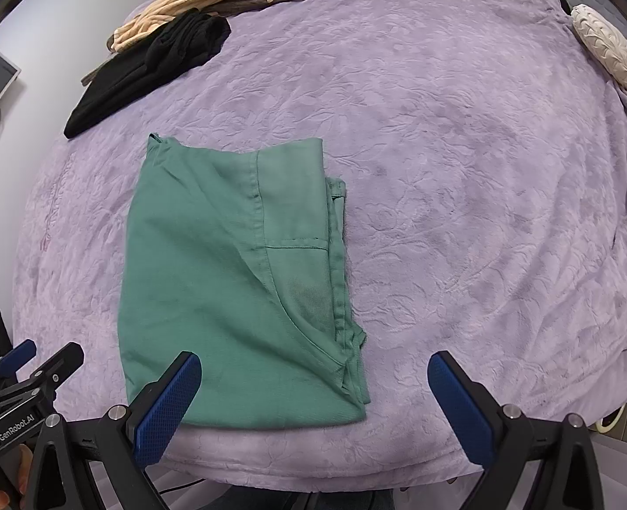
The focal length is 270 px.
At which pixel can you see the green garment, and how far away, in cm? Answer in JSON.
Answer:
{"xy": [237, 285], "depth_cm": 23.4}

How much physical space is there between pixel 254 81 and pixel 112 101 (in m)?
0.369

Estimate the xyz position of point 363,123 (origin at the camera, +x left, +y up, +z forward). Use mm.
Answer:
(-64, 173, 319)

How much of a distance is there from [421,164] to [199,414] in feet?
1.201

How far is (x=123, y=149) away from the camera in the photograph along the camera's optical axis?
0.384m

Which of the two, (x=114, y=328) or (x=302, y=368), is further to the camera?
(x=114, y=328)

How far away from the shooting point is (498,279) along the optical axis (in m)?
0.236

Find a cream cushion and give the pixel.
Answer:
(615,59)

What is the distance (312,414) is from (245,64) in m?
0.543

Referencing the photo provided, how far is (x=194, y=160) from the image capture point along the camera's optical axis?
11.32 inches

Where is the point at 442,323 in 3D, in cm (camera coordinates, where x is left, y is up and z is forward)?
(-12.5, -6.4, 23.2)

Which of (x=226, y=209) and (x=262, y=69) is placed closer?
(x=226, y=209)

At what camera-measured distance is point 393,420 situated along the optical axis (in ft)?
0.655

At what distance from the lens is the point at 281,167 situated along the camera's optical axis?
0.257 m

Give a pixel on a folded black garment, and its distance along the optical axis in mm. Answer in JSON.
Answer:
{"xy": [145, 74], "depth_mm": 393}

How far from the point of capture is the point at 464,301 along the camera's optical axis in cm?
23.6

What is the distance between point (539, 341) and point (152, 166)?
49.6 cm

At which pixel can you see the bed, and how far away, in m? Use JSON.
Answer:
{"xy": [474, 197], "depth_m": 0.271}

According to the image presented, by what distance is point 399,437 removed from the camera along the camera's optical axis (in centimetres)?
19.2

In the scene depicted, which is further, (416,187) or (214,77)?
(214,77)

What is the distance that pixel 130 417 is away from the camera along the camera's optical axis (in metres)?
0.058
